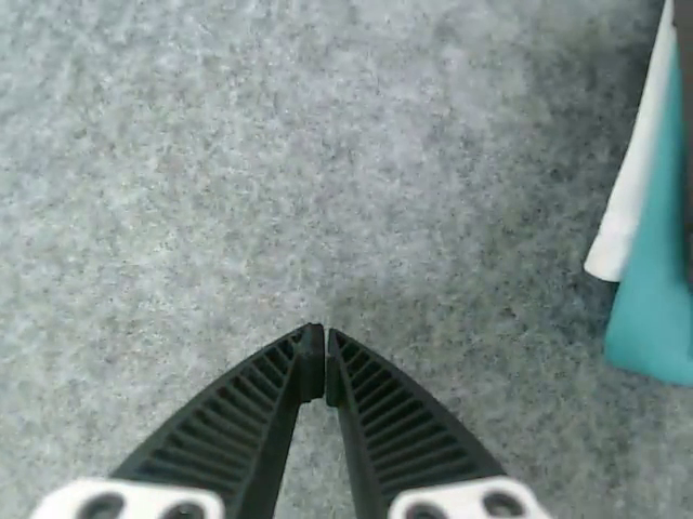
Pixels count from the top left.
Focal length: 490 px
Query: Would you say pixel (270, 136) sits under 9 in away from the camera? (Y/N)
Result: Y
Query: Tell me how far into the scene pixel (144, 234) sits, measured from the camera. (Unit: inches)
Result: 5.6 in, roughly.
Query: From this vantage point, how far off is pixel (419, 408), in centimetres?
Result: I'd say 10.1 cm.
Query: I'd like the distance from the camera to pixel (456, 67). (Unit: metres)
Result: Its depth is about 0.142 m.
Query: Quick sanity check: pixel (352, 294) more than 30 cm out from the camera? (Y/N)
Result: N
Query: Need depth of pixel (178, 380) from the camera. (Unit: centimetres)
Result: I'd estimate 13.7 cm.
